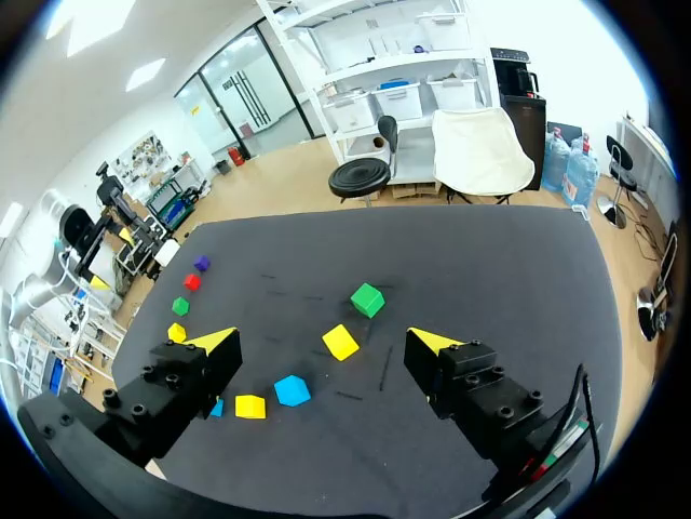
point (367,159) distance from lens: 114 centimetres
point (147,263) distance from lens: 288 centimetres
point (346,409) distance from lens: 22 centimetres
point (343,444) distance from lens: 19 centimetres
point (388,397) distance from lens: 21 centimetres
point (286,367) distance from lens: 29 centimetres
